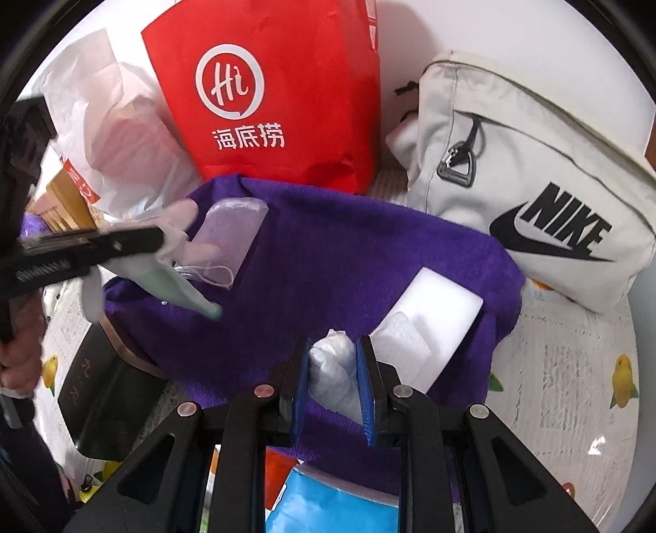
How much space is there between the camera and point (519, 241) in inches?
6.79

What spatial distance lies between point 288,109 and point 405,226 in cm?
14.9

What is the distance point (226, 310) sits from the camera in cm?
21.1

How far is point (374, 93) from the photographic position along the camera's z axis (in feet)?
0.691

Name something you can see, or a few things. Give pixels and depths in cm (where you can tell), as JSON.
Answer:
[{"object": "white plastic bag", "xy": [110, 135]}, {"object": "red paper bag", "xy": [278, 94], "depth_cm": 17.2}, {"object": "light grey Nike bag", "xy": [533, 172], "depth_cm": 13.8}, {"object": "purple towel", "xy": [349, 254], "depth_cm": 23.1}, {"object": "white foam block", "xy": [435, 324], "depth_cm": 14.5}]

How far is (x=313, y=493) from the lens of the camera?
0.088 metres

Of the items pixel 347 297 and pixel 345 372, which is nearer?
pixel 345 372

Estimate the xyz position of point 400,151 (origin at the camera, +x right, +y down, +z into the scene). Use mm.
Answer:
(68, -129, 227)

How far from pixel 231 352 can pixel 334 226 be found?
15.2 cm

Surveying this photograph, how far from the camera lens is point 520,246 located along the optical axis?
0.174 metres

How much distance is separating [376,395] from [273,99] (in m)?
0.230

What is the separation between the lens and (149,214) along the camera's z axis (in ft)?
0.945

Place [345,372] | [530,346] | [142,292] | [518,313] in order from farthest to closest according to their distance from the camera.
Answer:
[142,292] → [530,346] → [518,313] → [345,372]

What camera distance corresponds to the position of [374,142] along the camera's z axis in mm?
260

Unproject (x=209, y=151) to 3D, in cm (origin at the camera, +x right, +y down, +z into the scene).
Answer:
(-15.3, -15.7, 25.5)

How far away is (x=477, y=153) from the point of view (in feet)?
0.537

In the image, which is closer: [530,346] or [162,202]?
[530,346]

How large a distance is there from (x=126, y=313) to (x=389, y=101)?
37.3cm
